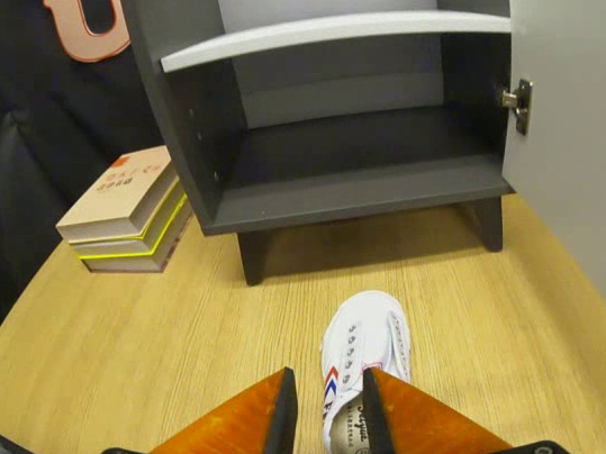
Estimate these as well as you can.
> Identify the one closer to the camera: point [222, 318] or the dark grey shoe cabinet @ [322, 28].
the dark grey shoe cabinet @ [322, 28]
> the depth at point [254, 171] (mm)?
~517 millimeters
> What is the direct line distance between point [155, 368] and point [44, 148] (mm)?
~858 millimeters
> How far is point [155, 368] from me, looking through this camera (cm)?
~39.9 centimeters
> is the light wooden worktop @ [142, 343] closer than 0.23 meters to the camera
no
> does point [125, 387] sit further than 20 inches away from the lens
no
